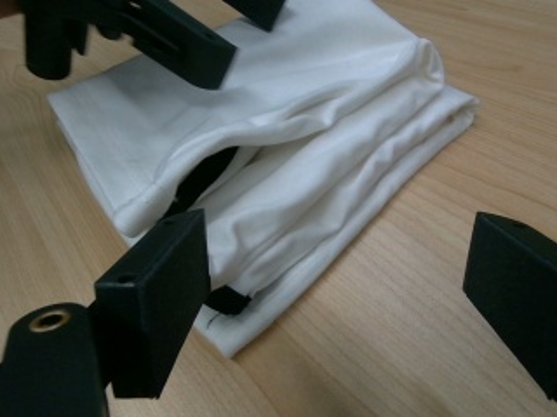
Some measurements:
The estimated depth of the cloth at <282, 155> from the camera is 0.163m.
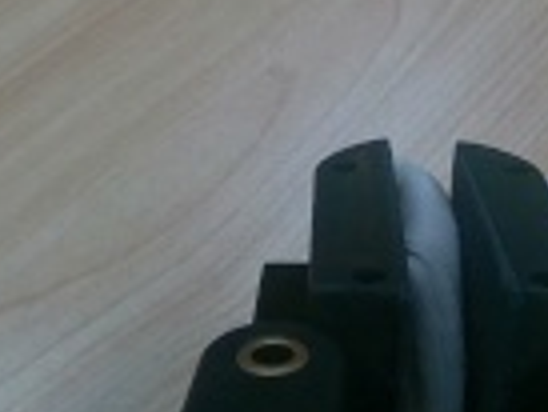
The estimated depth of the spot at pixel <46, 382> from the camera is 0.180m.
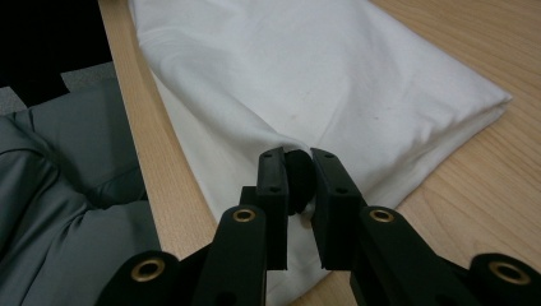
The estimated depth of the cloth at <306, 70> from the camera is 0.184m.
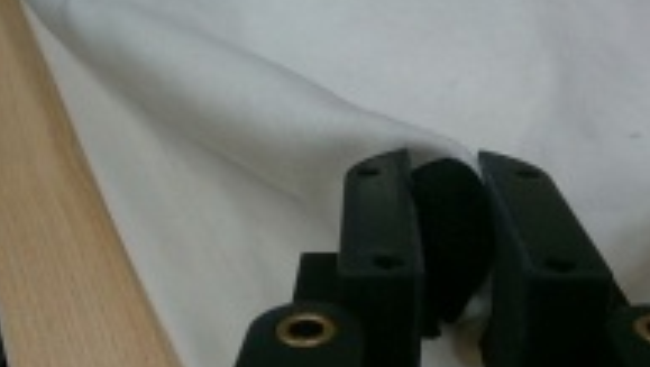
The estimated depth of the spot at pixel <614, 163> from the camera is 0.153m.
